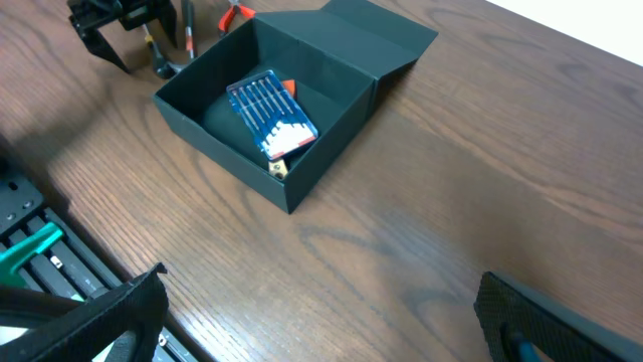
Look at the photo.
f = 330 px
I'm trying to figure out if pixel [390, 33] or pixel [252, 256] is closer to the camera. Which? pixel [252, 256]
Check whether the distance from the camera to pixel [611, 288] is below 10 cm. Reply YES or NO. NO
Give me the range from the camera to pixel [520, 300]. 7.5 cm
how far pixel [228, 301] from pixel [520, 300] 32.0 cm
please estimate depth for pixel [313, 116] 45.9 cm
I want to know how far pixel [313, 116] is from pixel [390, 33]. 22.6 cm
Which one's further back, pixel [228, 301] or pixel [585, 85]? pixel [585, 85]
